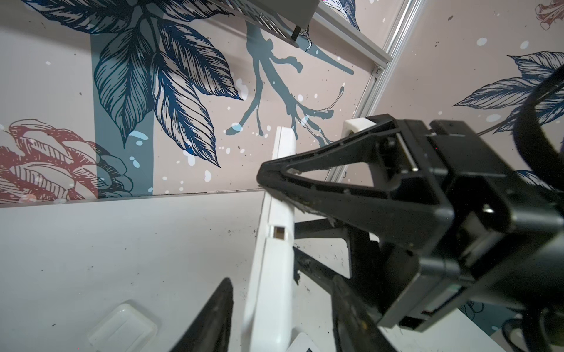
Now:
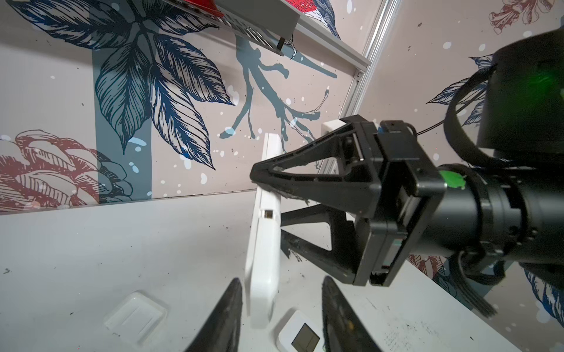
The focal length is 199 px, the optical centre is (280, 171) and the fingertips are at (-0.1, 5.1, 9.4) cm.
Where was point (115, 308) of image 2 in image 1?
[101, 321]
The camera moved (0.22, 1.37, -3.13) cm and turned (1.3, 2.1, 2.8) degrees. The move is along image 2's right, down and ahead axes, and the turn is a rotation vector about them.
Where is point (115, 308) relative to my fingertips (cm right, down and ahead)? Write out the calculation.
Same point in image 1: (101, 321)
Lens distortion: small
Corrected for the turn = (101, 321) rotated by (-1.3, -2.1, -2.8) degrees = (92, 343)
Shift in y = 343 − 308 = 35 px
Pixels from centre = 343 − 171 = 172 px
Depth = (focal length × move down − pixels from centre × move ahead) / shift = (199 × 1.37 − 172 × (-3.13)) / 35 = (272.63 − (-538.36)) / 35 = 810.99 / 35 = 23.2 cm
Right of the camera ≈ -19.4 cm
Down from the camera ≈ 15.0 cm
From the fingertips = (right, down, depth) − fingertips = (-19.4, 15.0, 23.2) − (-0.1, 5.1, 9.4) = (-19.3, 9.9, 13.8) cm
Between the fingers? no
